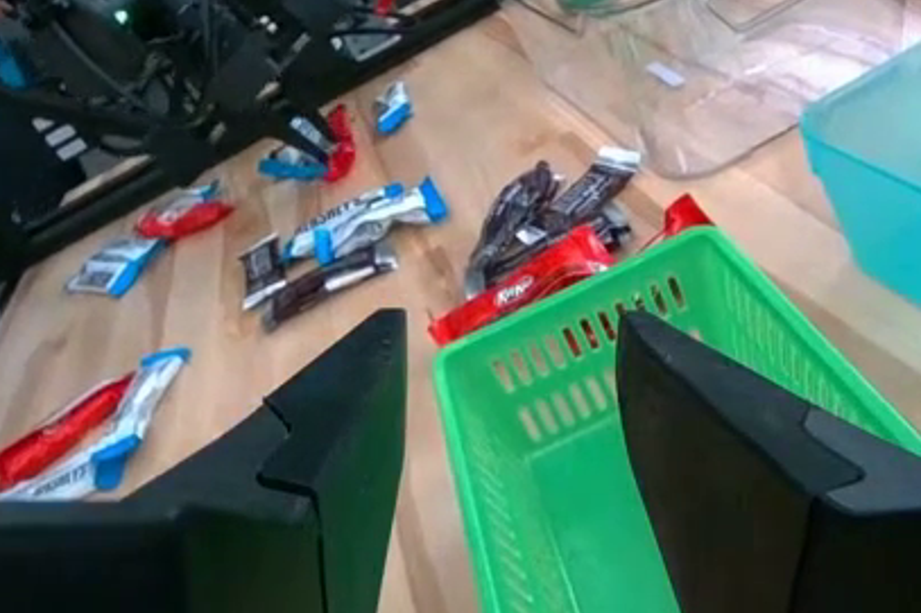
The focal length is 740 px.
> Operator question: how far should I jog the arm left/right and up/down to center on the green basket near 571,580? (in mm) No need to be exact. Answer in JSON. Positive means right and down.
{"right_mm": 25, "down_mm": 136}
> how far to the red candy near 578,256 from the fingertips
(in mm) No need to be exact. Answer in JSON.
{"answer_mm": 242}
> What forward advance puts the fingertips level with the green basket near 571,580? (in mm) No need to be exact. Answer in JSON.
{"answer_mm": 88}
